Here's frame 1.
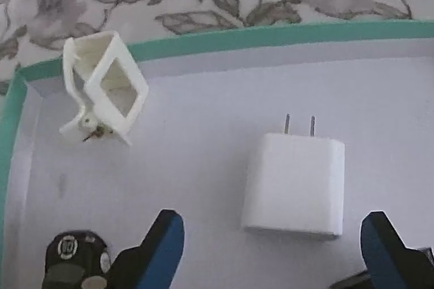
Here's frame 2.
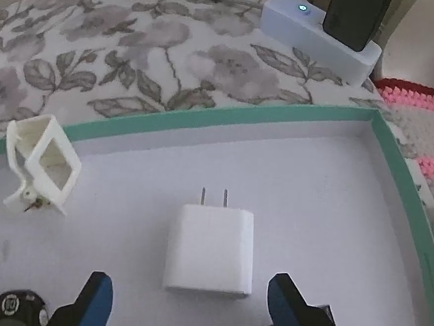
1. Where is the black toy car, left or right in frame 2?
Left
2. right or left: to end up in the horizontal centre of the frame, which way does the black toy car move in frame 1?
Right
